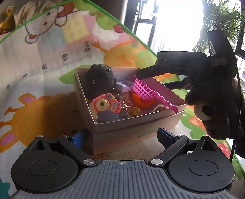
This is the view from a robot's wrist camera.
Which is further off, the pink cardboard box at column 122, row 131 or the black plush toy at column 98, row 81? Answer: The black plush toy is the more distant one.
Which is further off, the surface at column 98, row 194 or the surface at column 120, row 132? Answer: The surface at column 120, row 132 is the more distant one.
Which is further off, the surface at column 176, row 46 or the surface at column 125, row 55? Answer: The surface at column 176, row 46 is the more distant one.
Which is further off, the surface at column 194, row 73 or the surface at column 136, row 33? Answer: The surface at column 136, row 33 is the more distant one.
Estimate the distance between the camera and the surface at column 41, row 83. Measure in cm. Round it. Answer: 29 centimeters, roughly.
